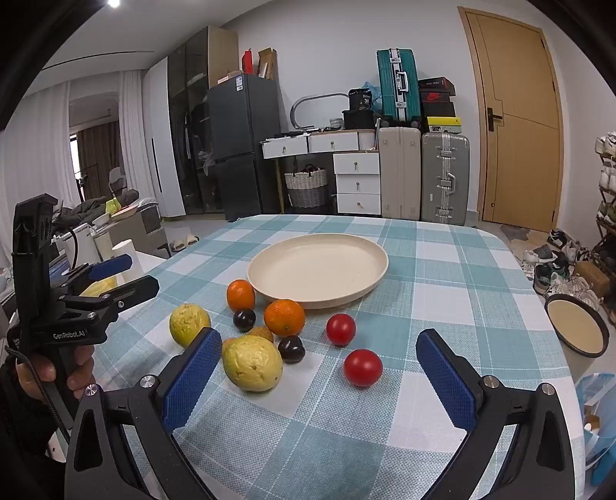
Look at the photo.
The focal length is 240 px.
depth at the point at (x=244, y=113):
1.67 metres
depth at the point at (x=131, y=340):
0.23 metres
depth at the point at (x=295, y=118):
1.96 metres
